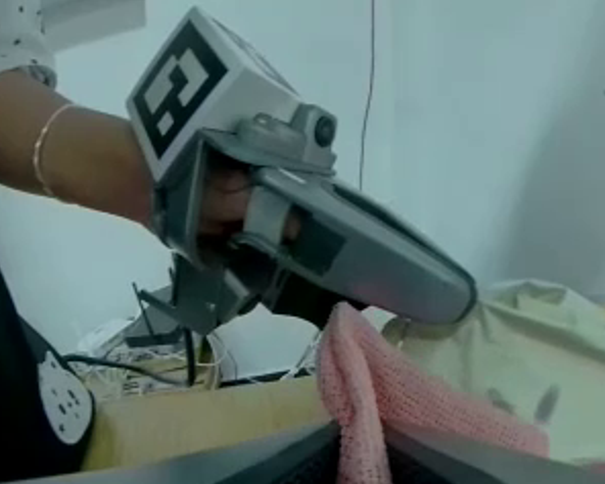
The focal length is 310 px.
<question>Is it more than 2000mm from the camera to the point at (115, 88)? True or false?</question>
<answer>False</answer>
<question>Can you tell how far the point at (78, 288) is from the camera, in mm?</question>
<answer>975mm</answer>
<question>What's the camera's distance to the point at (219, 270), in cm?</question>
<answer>15.8cm</answer>
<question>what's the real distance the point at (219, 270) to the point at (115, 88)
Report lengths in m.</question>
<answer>0.996m</answer>
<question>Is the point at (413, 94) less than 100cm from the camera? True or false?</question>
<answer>True</answer>
